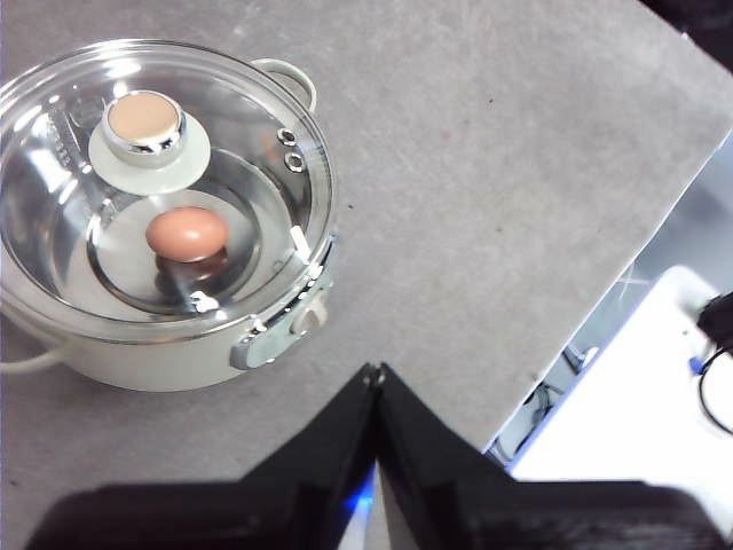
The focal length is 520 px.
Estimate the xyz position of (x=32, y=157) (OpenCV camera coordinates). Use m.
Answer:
(-0.238, -0.082, 0.363)

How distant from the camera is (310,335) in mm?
467

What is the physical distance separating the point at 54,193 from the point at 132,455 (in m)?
0.20

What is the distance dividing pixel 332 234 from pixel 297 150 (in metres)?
0.08

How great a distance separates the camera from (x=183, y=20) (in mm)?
589

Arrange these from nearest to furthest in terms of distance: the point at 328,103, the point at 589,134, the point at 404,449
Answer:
the point at 404,449 < the point at 328,103 < the point at 589,134

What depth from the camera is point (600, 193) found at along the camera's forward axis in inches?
23.98

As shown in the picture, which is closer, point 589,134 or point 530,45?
point 589,134

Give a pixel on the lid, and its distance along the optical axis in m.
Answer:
[166,189], 0.316 m

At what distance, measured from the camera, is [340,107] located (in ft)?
1.92

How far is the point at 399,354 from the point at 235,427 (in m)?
0.15

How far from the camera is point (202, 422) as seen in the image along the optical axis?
0.42m

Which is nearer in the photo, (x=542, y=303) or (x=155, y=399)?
(x=155, y=399)

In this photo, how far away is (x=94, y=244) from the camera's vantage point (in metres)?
0.41

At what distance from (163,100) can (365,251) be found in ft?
0.82

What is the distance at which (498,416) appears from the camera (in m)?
0.47

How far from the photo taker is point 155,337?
30.5 cm

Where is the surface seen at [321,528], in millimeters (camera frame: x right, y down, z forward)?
(-7, 33, 68)

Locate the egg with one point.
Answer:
(186,233)
